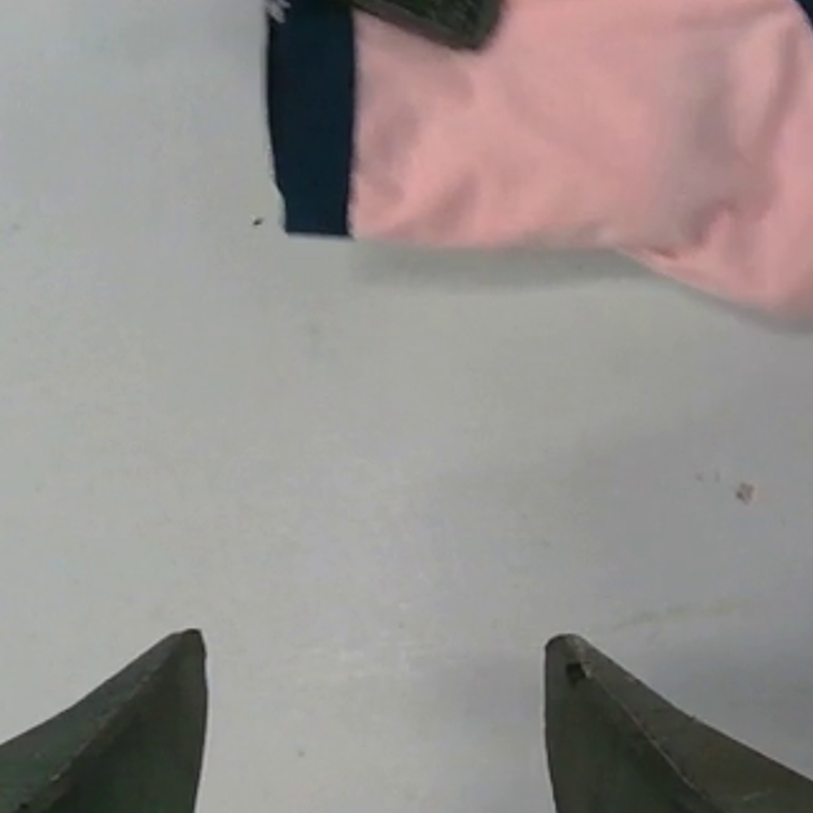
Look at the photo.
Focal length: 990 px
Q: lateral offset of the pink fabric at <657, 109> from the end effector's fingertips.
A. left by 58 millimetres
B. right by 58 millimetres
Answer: B
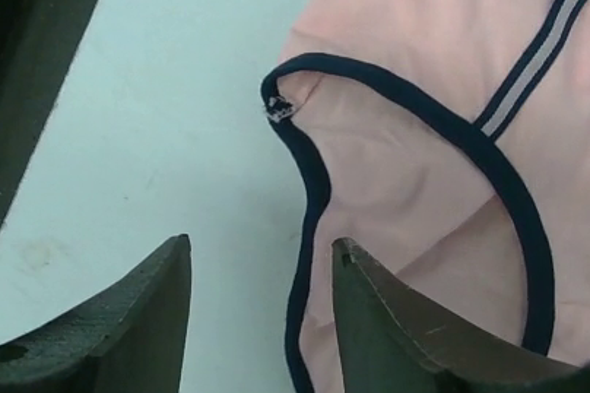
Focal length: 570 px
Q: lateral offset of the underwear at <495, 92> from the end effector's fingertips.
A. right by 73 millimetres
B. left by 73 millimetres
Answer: A
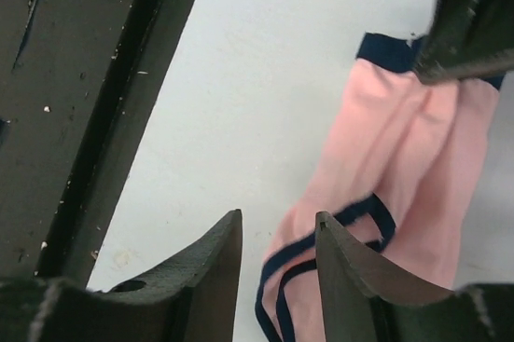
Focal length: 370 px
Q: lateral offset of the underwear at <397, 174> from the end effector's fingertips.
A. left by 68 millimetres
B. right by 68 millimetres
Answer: B
